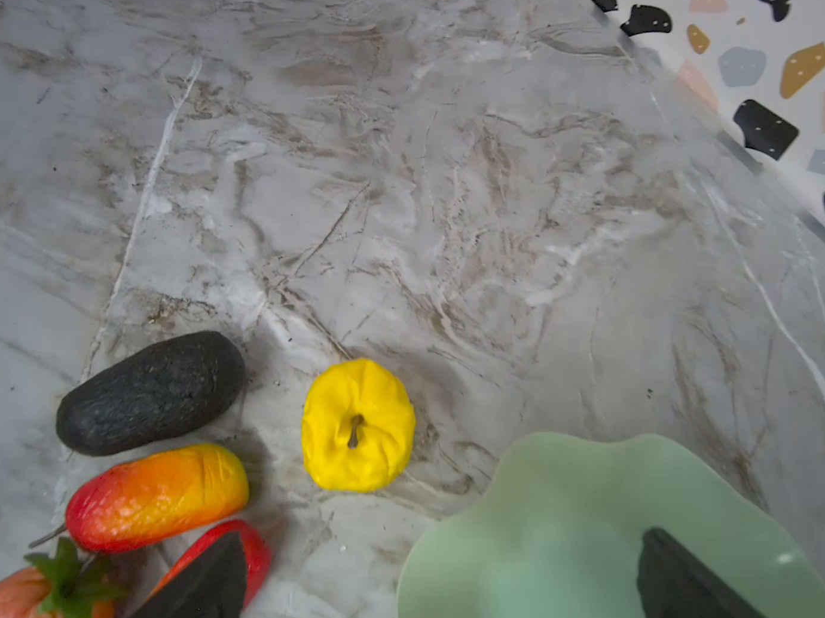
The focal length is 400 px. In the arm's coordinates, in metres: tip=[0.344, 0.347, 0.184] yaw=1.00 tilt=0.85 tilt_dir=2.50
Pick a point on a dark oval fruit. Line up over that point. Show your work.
Dark oval fruit: pixel (168, 389)
Where the gripper would land: (417, 516)
Offset right in the image ≈ -0.133 m
Offset up in the image ≈ 0.059 m
Image right, in the arm's axes = (cos(yaw), sin(yaw)) = (cos(1.00), sin(1.00)) = (0.540, 0.841)
Image up, in the arm's axes = (-sin(yaw), cos(yaw)) = (-0.841, 0.540)
Move = offset right × image right + offset up × image up = -0.133 × (0.540, 0.841) + 0.059 × (-0.841, 0.540) = (-0.121, -0.080) m
Goal = tip + move = (0.344, 0.347) + (-0.121, -0.080) = (0.223, 0.267) m
Distance to move = √((-0.121)² + (-0.080)²) = 0.145 m
Lined up before the move (within 0.02 m)? 0.145 ≥ 0.02, so no
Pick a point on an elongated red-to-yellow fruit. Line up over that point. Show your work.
Elongated red-to-yellow fruit: pixel (168, 494)
Where the gripper would land: (417, 516)
Offset right in the image ≈ -0.126 m
Offset up in the image ≈ 0.012 m
Image right, in the arm's axes = (cos(yaw), sin(yaw)) = (cos(1.00), sin(1.00)) = (0.540, 0.841)
Image up, in the arm's axes = (-sin(yaw), cos(yaw)) = (-0.841, 0.540)
Move = offset right × image right + offset up × image up = -0.126 × (0.540, 0.841) + 0.012 × (-0.841, 0.540) = (-0.078, -0.099) m
Goal = tip + move = (0.344, 0.347) + (-0.078, -0.099) = (0.266, 0.248) m
Distance to move = √((-0.078)² + (-0.099)²) = 0.126 m
Lined up before the move (within 0.02 m)? 0.126 ≥ 0.02, so no
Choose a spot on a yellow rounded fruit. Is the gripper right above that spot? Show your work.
Yellow rounded fruit: pixel (359, 419)
Where the gripper would land: (417, 516)
Offset right in the image ≈ -0.032 m
Offset up in the image ≈ 0.044 m
Image right, in the arm's axes = (cos(yaw), sin(yaw)) = (cos(1.00), sin(1.00)) = (0.540, 0.841)
Image up, in the arm's axes = (-sin(yaw), cos(yaw)) = (-0.841, 0.540)
Move = offset right × image right + offset up × image up = -0.032 × (0.540, 0.841) + 0.044 × (-0.841, 0.540) = (-0.054, -0.003) m
Goal = tip + move = (0.344, 0.347) + (-0.054, -0.003) = (0.290, 0.344) m
Distance to move = √((-0.054)² + (-0.003)²) = 0.054 m
Lined up (within 0.02 m)? 0.054 ≥ 0.02, so no
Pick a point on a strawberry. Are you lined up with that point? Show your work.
Strawberry: pixel (40, 615)
Where the gripper would land: (417, 516)
Offset right in the image ≈ -0.167 m
Offset up in the image ≈ -0.035 m
Image right, in the arm's axes = (cos(yaw), sin(yaw)) = (cos(1.00), sin(1.00)) = (0.540, 0.841)
Image up, in the arm's axes = (-sin(yaw), cos(yaw)) = (-0.841, 0.540)
Move = offset right × image right + offset up × image up = -0.167 × (0.540, 0.841) + (-0.035) × (-0.841, 0.540) = (-0.061, -0.159) m
Goal = tip + move = (0.344, 0.347) + (-0.061, -0.159) = (0.283, 0.188) m
Distance to move = √((-0.061)² + (-0.159)²) = 0.170 m
Lined up (within 0.02 m)? 0.170 ≥ 0.02, so no
